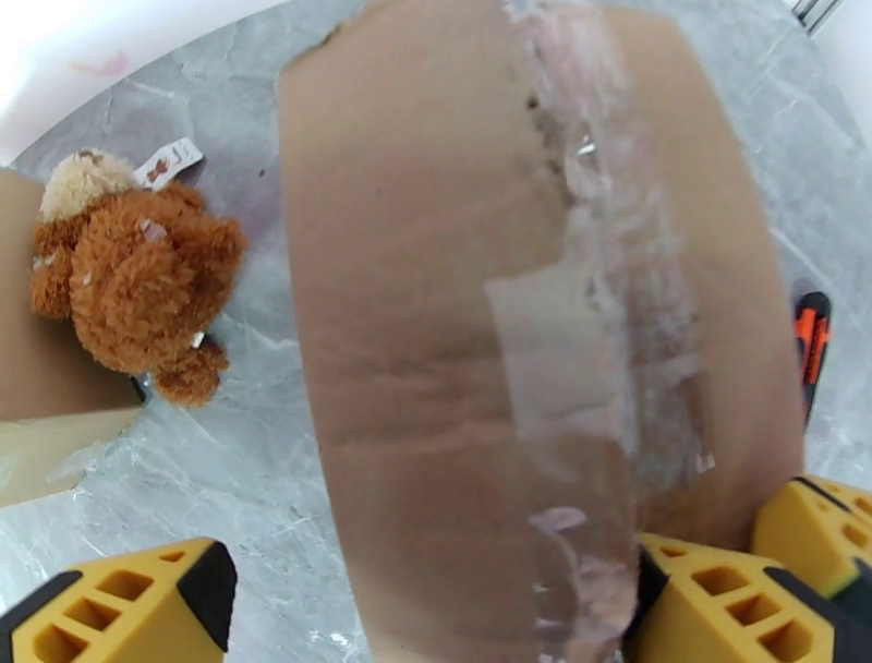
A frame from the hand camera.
Question: How far must the jaws travel forward to reach the level of the teddy bear at (136, 278)? Round it.
Answer: Approximately 11 cm.

Question: Please tell me how far I should go up or down in the gripper frame to center on the teddy bear at (136, 278). Round it.
Answer: 3 cm up.

Question: Could you work out how far sideways the hand needs to shift to line up with the teddy bear at (136, 278)? Round it.
Answer: 13 cm to the left.

